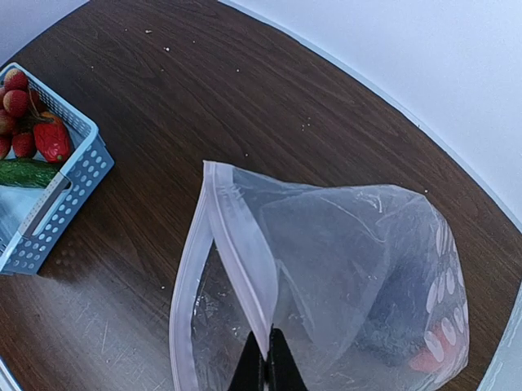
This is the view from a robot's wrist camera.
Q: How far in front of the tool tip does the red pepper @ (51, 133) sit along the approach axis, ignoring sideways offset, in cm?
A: Around 23.0 cm
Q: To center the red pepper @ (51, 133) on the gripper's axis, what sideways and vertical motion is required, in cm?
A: 28.6 cm to the left and 4.5 cm up
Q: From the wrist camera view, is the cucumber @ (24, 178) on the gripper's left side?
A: Yes
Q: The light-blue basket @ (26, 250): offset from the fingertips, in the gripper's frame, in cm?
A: 27.2 cm to the left, 6.3 cm down and 11.9 cm forward
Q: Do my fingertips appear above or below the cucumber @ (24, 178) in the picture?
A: Below
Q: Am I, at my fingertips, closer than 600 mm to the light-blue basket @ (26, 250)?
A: Yes
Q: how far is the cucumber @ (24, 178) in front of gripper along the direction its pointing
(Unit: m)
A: Around 0.193 m
